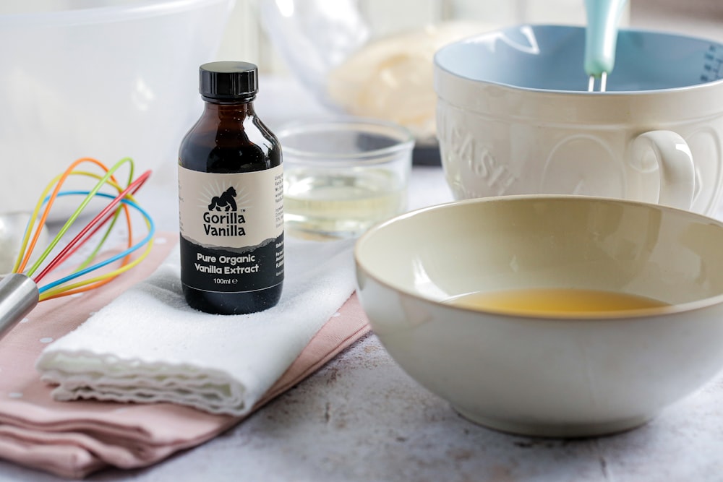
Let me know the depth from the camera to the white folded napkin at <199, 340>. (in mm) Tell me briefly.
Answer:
Depth: 609 millimeters.
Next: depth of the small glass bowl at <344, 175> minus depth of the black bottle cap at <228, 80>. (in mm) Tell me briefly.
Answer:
Roughly 210 millimeters farther from the camera.
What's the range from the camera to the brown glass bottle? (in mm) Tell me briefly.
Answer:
I'd say 626 millimeters.
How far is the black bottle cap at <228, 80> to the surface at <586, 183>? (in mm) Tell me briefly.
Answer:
About 187 millimeters apart.
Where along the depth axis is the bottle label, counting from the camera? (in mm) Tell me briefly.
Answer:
The depth is 630 millimeters.
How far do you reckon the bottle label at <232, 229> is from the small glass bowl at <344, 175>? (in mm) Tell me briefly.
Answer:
approx 204 millimeters
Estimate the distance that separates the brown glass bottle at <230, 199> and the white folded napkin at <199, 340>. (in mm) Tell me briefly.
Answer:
About 65 millimeters, straight-line.
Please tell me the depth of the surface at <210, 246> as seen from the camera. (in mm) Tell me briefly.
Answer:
632 millimeters or so.
